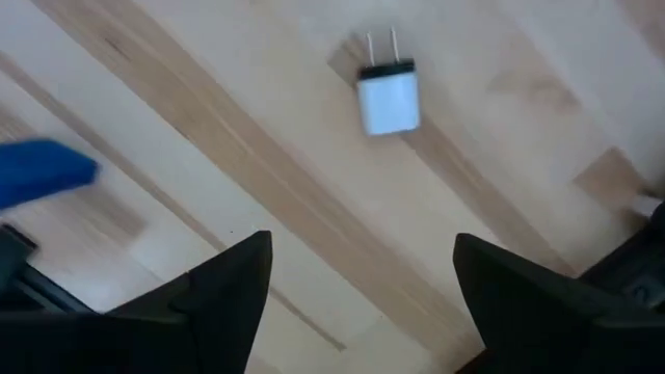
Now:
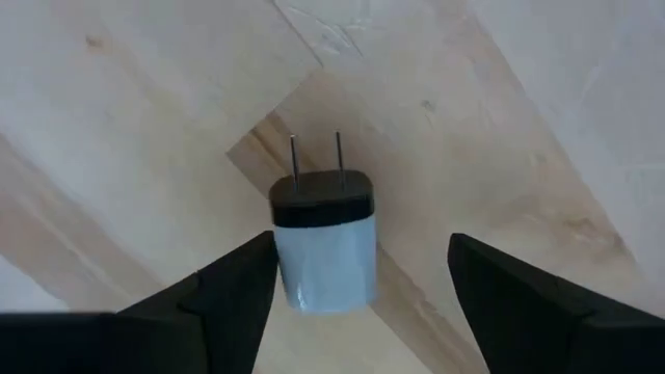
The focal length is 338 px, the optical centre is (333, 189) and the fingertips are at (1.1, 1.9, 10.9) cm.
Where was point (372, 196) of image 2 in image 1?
[415, 66]
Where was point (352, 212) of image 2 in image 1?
[403, 69]
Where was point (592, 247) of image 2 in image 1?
[552, 99]
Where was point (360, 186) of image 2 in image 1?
[407, 59]
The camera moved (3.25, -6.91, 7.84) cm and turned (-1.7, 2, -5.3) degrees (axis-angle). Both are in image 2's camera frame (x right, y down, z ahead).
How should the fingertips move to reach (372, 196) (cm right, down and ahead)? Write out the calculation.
In image 1: (415, 66)
Lens distortion: small
Corrected for the turn = (415, 66) rotated by (1.7, -2, 5.3) degrees = (415, 63)
Shift in y = 63 - 196 = -133 px
Pixels from centre = 63 - 189 = -126 px
Depth = (focal length × move down - pixels from centre × move ahead) / shift = (338 × (-6.91) - (-126) × 7.84) / (-133) = (-2335.58 - (-987.84)) / (-133) = -1347.74 / (-133) = 10.1 cm
Right of the camera = (x - centre x) × depth / focal length = (372 - 333) × 10.1 / 338 = 1.2 cm
Down from the camera = (y - centre y) × depth / focal length = (196 - 189) × 10.1 / 338 = 0.2 cm
From the fingertips = (right, down, depth) - fingertips = (1.2, 0.2, 10.1) - (1.1, 1.9, 10.9) = (0.1, -1.7, -0.8) cm
Would the fingertips close on that exact spot? maybe
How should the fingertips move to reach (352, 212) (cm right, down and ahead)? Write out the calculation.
In image 1: (403, 69)
Lens distortion: small
Corrected for the turn = (403, 69) rotated by (1.7, -2, 5.3) degrees = (403, 65)
Shift in y = 65 - 212 = -147 px
Pixels from centre = 65 - 189 = -124 px
Depth = (focal length × move down - pixels from centre × move ahead) / shift = (338 × (-6.91) - (-124) × 7.84) / (-147) = (-2335.58 - (-972.16)) / (-147) = -1363.42 / (-147) = 9.3 cm
Right of the camera = (x - centre x) × depth / focal length = (352 - 333) × 9.3 / 338 = 0.5 cm
Down from the camera = (y - centre y) × depth / focal length = (212 - 189) × 9.3 / 338 = 0.6 cm
From the fingertips = (right, down, depth) - fingertips = (0.5, 0.6, 9.3) - (1.1, 1.9, 10.9) = (-0.6, -1.3, -1.6) cm
Would the fingertips close on that exact spot? maybe
